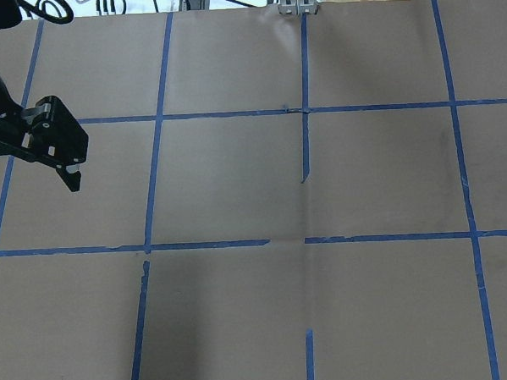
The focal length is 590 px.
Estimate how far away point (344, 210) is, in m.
0.902
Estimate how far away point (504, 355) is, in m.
0.798
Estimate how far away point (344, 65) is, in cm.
101.5
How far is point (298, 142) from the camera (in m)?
0.954
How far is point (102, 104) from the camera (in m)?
1.010
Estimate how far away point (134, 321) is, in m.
0.846
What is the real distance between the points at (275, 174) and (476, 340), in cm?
39.2
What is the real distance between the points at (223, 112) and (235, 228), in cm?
21.8
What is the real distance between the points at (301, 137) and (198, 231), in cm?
22.8
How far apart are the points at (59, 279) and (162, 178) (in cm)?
22.1
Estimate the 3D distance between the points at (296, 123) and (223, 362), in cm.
41.0
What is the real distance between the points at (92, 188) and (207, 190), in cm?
18.6
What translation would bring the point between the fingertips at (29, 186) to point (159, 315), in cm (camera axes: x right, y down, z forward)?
6.1, 15.4, 28.0
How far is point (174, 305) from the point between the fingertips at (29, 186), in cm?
33.2
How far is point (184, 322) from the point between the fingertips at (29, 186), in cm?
33.4
